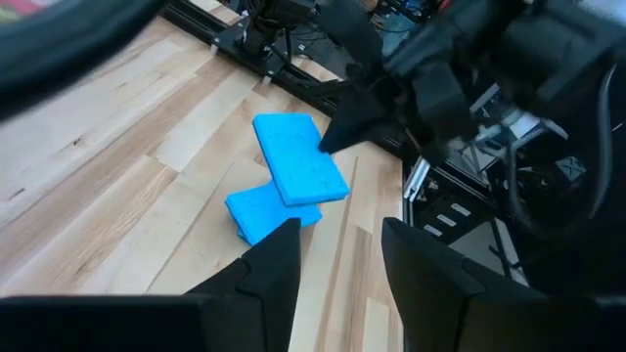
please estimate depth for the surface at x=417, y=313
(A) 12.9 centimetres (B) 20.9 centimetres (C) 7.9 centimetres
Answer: (C) 7.9 centimetres
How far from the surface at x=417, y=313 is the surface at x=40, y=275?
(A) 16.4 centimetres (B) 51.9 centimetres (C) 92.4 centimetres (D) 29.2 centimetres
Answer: (D) 29.2 centimetres
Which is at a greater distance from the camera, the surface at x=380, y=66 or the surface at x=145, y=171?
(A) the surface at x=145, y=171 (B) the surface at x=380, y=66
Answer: (A) the surface at x=145, y=171
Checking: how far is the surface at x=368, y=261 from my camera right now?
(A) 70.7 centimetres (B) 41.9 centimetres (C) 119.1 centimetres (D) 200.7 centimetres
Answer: (B) 41.9 centimetres
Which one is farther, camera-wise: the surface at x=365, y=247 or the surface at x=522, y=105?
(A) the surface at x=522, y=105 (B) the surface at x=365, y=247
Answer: (B) the surface at x=365, y=247
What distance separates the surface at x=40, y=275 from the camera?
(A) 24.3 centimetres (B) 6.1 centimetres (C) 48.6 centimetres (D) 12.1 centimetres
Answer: (A) 24.3 centimetres
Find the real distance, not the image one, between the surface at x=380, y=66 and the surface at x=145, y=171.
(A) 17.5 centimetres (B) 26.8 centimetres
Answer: (B) 26.8 centimetres
